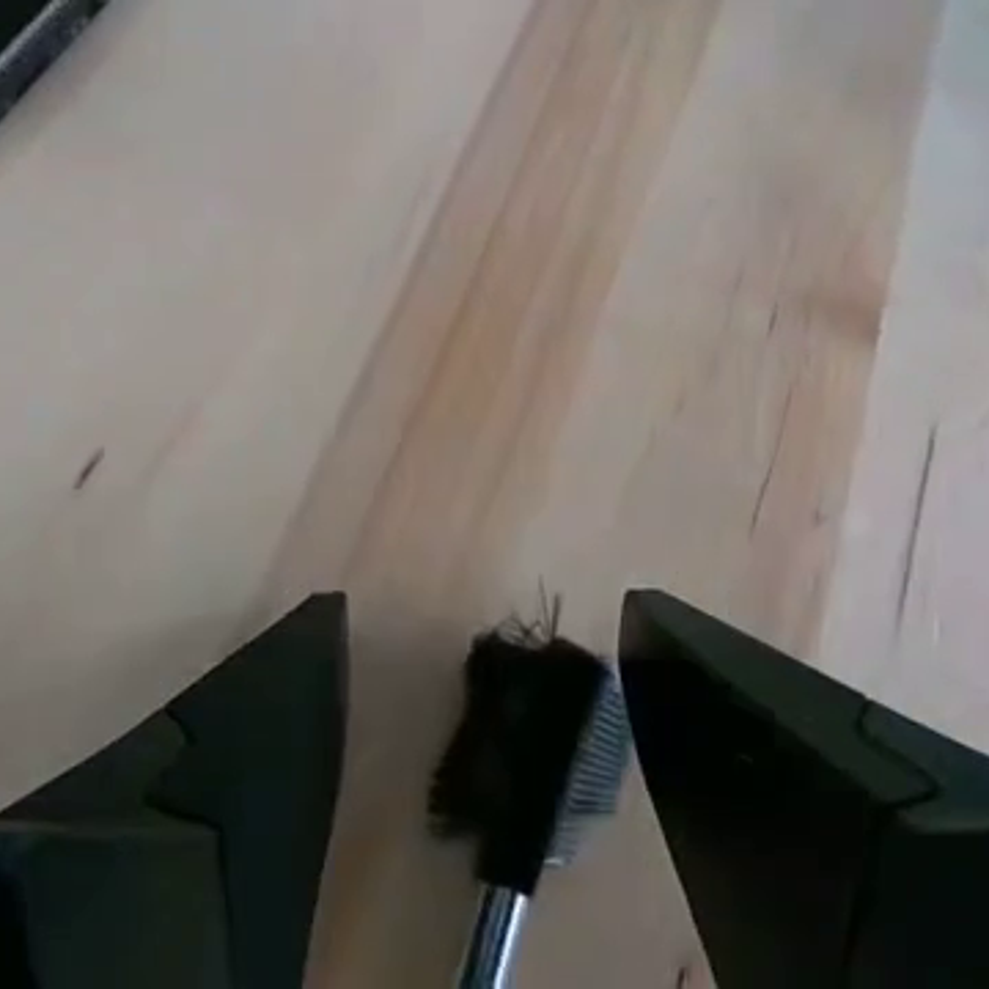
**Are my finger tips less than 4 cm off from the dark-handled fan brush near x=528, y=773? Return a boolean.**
True

